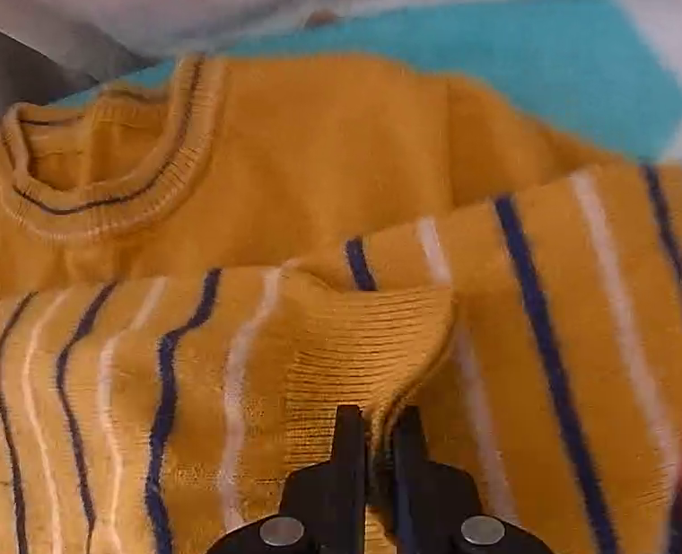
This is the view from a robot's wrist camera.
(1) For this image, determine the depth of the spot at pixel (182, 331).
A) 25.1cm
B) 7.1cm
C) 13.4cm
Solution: C) 13.4cm
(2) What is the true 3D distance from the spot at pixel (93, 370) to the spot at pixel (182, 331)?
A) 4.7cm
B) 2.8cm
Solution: B) 2.8cm
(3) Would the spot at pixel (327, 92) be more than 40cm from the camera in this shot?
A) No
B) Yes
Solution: A) No
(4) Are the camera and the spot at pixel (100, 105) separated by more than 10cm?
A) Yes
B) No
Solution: A) Yes
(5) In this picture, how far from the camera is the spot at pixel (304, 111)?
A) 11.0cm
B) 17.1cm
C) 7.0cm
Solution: B) 17.1cm
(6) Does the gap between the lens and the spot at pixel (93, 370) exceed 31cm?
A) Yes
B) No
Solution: B) No
